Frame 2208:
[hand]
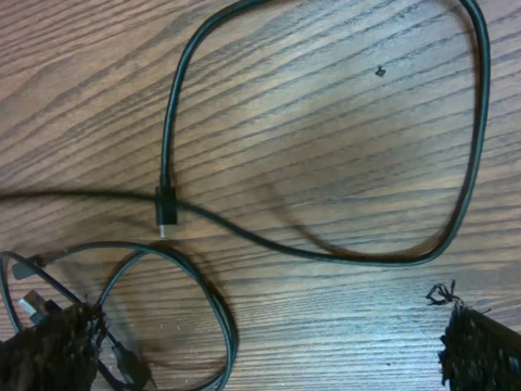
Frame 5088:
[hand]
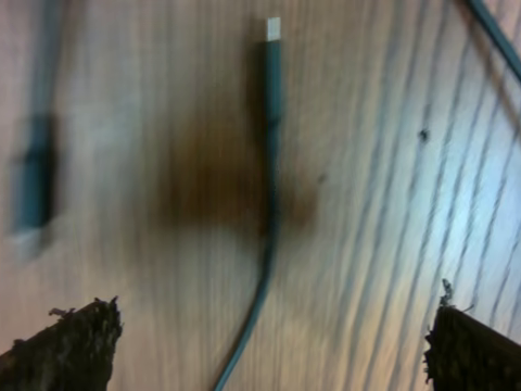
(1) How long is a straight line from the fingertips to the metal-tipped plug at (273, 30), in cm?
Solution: That's about 8.9 cm.
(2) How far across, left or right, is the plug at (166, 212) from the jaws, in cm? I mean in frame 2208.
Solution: Estimate: 6.8 cm left.
